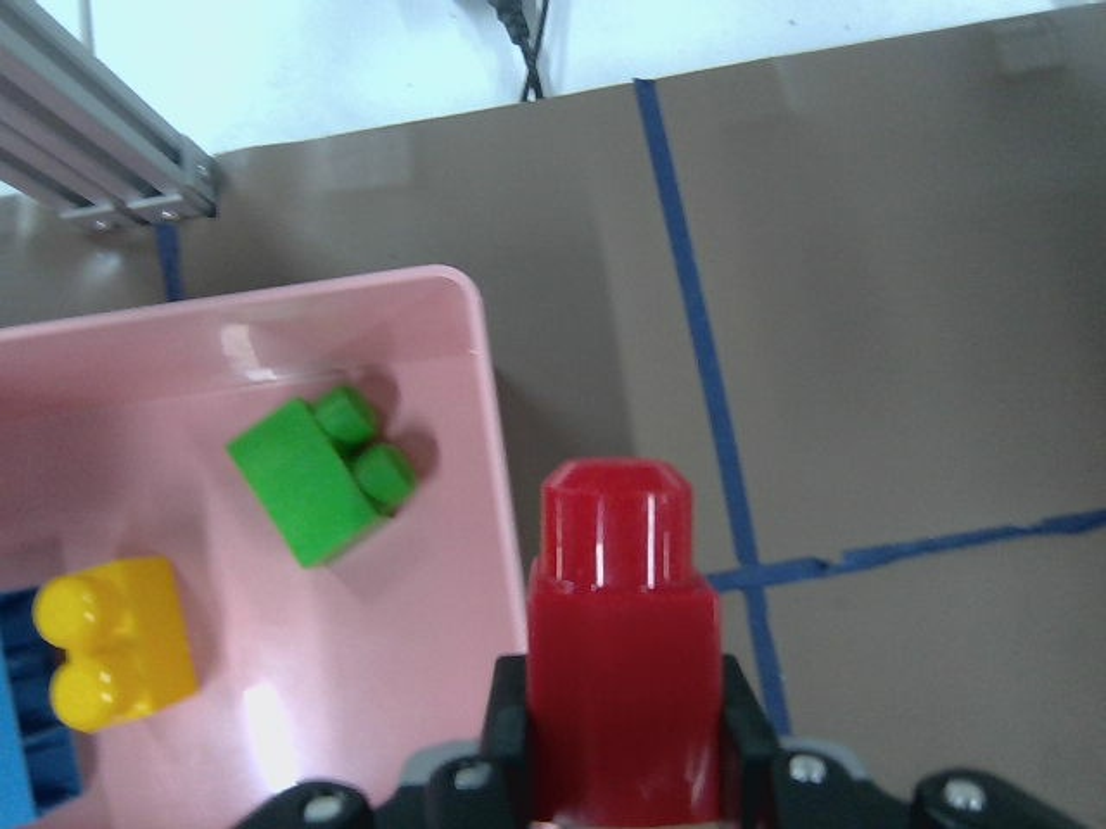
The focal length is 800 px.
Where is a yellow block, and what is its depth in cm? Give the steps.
Position in the image: (113, 613)
Edges: (96, 567), (131, 719)
Size in the image = √((131 − 96)² + (719 − 567)²) = 156 px
Actual size ≈ 6.3 cm
Depth = focal length × actual size / size in the image = 800 × 6.3 / 156 = 32.3 cm
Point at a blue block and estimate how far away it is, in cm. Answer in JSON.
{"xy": [40, 778], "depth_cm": 33.9}
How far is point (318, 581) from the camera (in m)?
0.365
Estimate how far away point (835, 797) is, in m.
0.106
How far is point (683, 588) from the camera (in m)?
0.137
